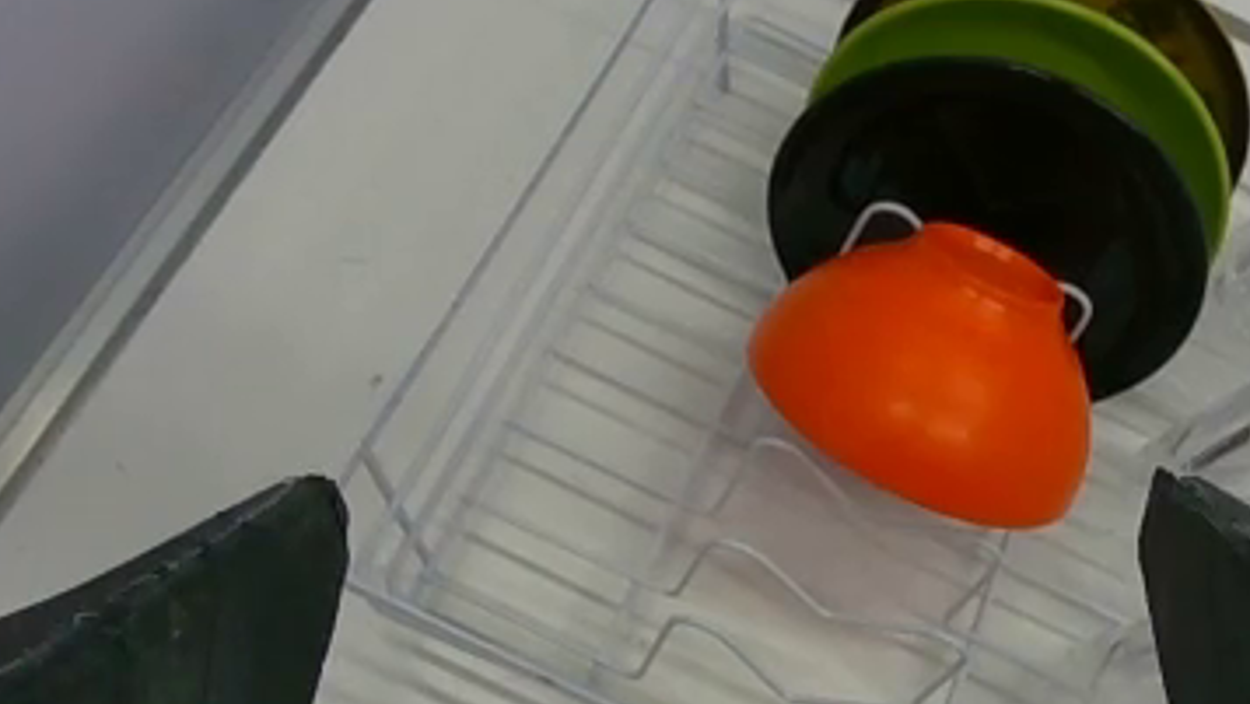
direction to move the dish rack at (586, 502) to reach the green plate at (989, 22), left or right: right
In this shot, the vertical image direction of the green plate at (989, 22) with respect to the orange bowl at (919, 355) is up.
Compared with the orange bowl at (919, 355), the dish rack at (586, 502) sits to the left in the photo.
